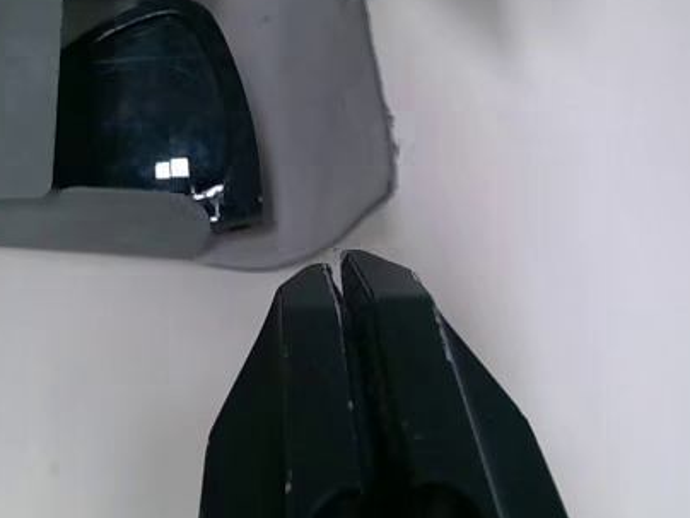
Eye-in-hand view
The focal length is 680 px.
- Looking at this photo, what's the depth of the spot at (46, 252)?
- 16.2 centimeters
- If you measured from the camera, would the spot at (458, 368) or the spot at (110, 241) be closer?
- The spot at (458, 368)
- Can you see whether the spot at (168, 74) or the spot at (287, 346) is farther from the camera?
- The spot at (168, 74)
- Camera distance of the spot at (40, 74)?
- 15.2 centimeters
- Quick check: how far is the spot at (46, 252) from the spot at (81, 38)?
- 5.8 centimeters
